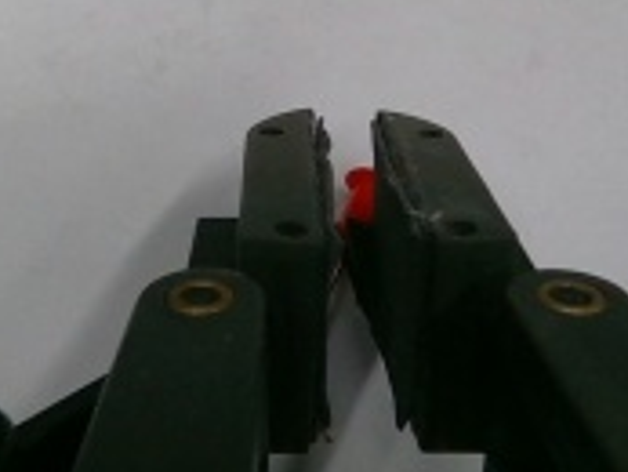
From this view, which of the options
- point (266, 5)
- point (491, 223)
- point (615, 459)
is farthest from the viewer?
point (266, 5)

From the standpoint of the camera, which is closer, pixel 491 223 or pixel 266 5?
pixel 491 223

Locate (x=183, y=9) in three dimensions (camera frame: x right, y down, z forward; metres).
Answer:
(-0.021, -0.037, 0.124)

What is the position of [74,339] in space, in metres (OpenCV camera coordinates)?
(-0.031, 0.013, 0.101)

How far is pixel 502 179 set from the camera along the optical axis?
4.89 inches

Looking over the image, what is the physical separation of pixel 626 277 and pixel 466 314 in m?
0.055

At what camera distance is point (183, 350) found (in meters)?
0.065

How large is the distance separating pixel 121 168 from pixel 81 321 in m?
0.023

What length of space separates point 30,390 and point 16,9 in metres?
0.058

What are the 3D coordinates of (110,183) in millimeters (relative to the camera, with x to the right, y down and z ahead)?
(-29, -7, 110)

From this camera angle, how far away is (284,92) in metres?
0.122

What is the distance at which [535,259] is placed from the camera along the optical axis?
12.0 cm

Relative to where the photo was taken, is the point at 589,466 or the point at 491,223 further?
the point at 491,223

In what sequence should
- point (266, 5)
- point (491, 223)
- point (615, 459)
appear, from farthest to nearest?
1. point (266, 5)
2. point (491, 223)
3. point (615, 459)

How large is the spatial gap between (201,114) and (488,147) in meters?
0.046

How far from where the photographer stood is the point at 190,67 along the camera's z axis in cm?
12.0

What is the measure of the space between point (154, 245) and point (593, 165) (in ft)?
0.236

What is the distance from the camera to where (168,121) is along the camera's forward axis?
0.116 m

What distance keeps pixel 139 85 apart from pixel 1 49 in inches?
0.83

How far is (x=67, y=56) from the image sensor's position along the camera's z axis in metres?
0.116

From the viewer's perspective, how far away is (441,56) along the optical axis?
0.132 metres

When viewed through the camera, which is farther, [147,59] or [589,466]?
[147,59]

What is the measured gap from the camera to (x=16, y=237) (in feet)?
0.342
